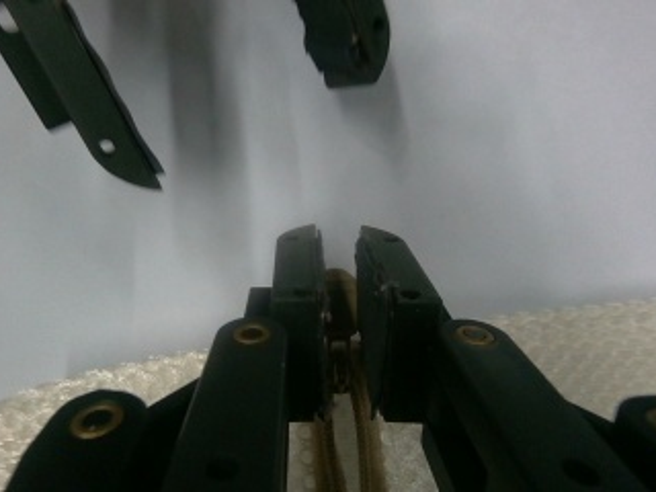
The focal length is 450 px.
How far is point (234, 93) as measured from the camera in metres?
0.146

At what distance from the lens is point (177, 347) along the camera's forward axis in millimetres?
121

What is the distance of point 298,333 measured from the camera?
0.225 ft

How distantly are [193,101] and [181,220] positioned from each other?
4.2cm

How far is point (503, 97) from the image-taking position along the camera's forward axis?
15.3 centimetres

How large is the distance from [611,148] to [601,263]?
4.0 centimetres

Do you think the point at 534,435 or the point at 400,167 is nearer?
the point at 534,435

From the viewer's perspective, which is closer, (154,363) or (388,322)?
(388,322)

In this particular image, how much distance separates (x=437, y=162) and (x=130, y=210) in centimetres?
9.7

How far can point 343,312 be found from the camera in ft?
0.319

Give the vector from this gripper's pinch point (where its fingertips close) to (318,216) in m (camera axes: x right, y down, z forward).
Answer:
(-0.003, -0.015, 0.023)

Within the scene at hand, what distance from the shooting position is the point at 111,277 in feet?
0.410

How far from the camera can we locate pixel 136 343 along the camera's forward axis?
120 mm

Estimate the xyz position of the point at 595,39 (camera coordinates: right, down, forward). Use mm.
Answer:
(93, -72, 163)

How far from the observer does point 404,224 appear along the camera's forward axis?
0.137 m

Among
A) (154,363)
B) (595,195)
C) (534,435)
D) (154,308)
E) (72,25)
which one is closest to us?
(534,435)

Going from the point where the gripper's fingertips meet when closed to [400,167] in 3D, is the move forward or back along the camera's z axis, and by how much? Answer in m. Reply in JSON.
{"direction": "forward", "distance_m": 0.030}

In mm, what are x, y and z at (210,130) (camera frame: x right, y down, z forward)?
(-38, -37, 141)

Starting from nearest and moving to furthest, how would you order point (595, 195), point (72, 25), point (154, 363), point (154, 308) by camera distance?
1. point (72, 25)
2. point (154, 363)
3. point (154, 308)
4. point (595, 195)

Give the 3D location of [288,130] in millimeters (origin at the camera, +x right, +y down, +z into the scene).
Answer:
(-13, -37, 144)

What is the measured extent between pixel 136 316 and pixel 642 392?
0.447 ft

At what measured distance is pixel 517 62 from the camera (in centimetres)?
15.8

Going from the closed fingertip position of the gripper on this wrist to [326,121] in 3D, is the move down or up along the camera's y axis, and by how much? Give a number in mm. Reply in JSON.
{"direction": "up", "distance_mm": 47}

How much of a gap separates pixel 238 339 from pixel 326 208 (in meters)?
0.079

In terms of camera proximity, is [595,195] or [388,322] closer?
[388,322]

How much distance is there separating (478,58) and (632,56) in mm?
54

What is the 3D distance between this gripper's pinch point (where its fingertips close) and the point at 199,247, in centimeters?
4.2
